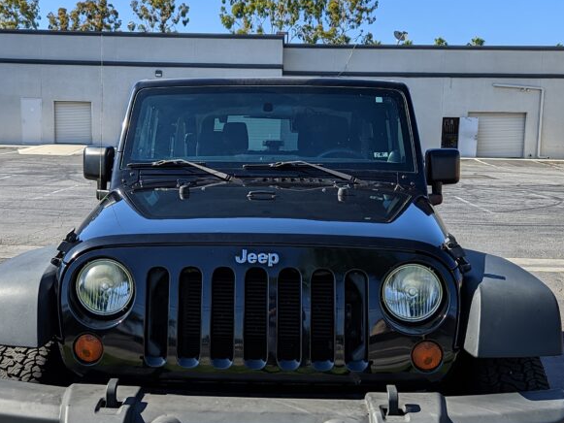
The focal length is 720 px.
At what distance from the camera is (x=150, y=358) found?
255cm

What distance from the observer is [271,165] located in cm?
374

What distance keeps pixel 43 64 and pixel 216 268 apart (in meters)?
33.3

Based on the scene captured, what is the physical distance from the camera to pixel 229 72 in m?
32.5

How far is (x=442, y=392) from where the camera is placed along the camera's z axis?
2.73 m

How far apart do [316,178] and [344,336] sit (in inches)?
50.5

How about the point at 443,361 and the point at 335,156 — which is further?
the point at 335,156

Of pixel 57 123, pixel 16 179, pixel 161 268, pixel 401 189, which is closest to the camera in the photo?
pixel 161 268

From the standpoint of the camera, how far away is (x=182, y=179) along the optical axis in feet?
11.9

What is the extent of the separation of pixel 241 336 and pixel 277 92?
6.45ft

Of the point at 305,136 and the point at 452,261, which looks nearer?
the point at 452,261

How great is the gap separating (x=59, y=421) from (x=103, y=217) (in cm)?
99

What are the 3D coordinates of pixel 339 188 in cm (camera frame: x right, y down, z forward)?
(27, -11, 346)

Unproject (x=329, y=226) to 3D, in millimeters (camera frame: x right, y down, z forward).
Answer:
(177, 56, 2707)

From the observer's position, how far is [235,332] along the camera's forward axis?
251 cm

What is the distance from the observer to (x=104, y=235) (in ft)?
8.65

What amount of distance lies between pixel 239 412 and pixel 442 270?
0.88m

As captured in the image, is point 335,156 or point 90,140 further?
point 90,140

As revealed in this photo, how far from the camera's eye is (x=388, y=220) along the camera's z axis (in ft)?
9.50

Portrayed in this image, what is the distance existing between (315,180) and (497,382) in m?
1.39

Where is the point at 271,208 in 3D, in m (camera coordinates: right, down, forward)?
(-0.04, -0.01, 3.00)

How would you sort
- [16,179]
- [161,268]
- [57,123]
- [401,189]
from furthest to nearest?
[57,123]
[16,179]
[401,189]
[161,268]

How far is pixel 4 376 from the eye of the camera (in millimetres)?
2654
